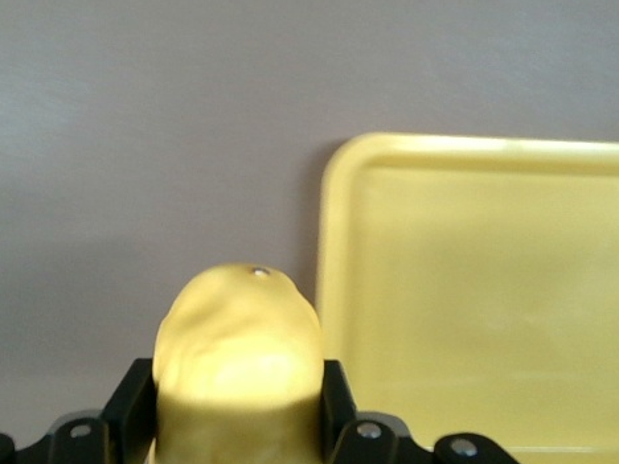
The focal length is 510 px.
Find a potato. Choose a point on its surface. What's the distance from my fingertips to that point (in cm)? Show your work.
Where the fingertips would meet: at (237, 408), depth ≈ 16.4 cm
Potato: at (236, 394), depth ≈ 13.7 cm
Forward = object depth - fingertip depth = 13.7 - 16.4 = -2.7 cm
Right of the fingertips ≈ 0.1 cm
Down from the fingertips ≈ -1.4 cm
Distance = sqrt(forward^2 + right^2 + down^2) = sqrt((-2.7)^2 + 0.1^2 + (-1.4)^2) = 3.0 cm
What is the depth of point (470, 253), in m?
0.368
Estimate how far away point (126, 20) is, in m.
0.337
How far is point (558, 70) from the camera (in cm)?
35.0
